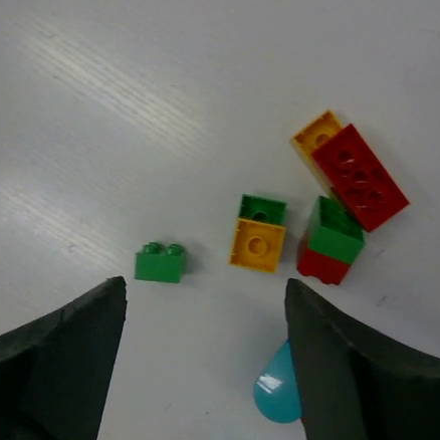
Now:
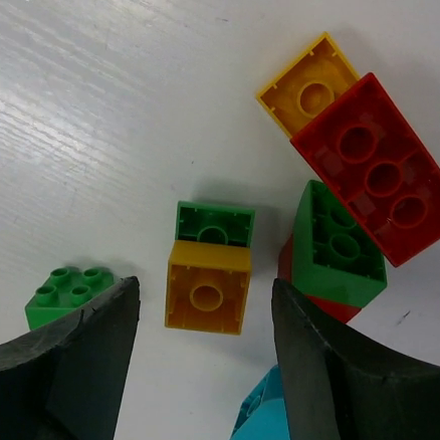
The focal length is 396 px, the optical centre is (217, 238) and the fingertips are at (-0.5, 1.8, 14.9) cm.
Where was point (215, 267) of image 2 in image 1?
[264, 225]
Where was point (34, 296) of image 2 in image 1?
[142, 248]
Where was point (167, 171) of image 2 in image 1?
[233, 184]
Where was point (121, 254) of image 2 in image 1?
[194, 236]
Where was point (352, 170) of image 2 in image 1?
[342, 173]
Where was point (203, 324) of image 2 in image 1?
[253, 264]
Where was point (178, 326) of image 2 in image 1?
[236, 264]
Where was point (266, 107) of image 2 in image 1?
[297, 143]
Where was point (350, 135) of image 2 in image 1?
[340, 154]
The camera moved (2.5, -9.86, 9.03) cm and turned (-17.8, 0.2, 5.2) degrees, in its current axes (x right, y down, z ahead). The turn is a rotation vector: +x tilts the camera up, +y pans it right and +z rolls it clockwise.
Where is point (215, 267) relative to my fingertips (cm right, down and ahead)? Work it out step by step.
Match in image 1: (264, 225)
Lens distortion: small
Corrected for the turn = (264, 225) rotated by (17.8, -0.2, -5.2) degrees = (258, 92)
Parallax in y = 92 - 267 = -175 px
Pixels from centre = 92 - 238 = -146 px
Depth = (focal length · move down - pixels from centre · move ahead) / parallax = (396 · (-9.86) - (-146) · 9.03) / (-175) = (-3904.56 - (-1318.38)) / (-175) = -2586.18 / (-175) = 14.8 cm
Right of the camera = (x - centre x) · depth / focal length = (215 - 217) · 14.8 / 396 = -0.1 cm
Down from the camera = (y - centre y) · depth / focal length = (267 - 238) · 14.8 / 396 = 1.1 cm
Offset = (right, down, depth) - fingertips = (-0.1, 1.1, 14.8) - (-0.5, 1.8, 14.9) = (0.4, -0.7, -0.1) cm
Would closing now pinch that exact spot? yes
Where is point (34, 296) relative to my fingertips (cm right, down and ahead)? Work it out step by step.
Match in image 1: (142, 248)
Lens distortion: small
Corrected for the turn = (142, 248) rotated by (17.8, -0.2, -5.2) degrees = (133, 129)
Parallax in y = 129 - 296 = -167 px
Pixels from centre = 129 - 238 = -109 px
Depth = (focal length · move down - pixels from centre · move ahead) / parallax = (396 · (-9.86) - (-109) · 9.03) / (-167) = (-3904.56 - (-984.27)) / (-167) = -2920.29 / (-167) = 17.5 cm
Right of the camera = (x - centre x) · depth / focal length = (34 - 217) · 17.5 / 396 = -8.1 cm
Down from the camera = (y - centre y) · depth / focal length = (296 - 238) · 17.5 / 396 = 2.6 cm
Offset = (right, down, depth) - fingertips = (-8.1, 2.6, 17.5) - (-0.5, 1.8, 14.9) = (-7.6, 0.8, 2.6) cm
Would closing now pinch that exact spot? no
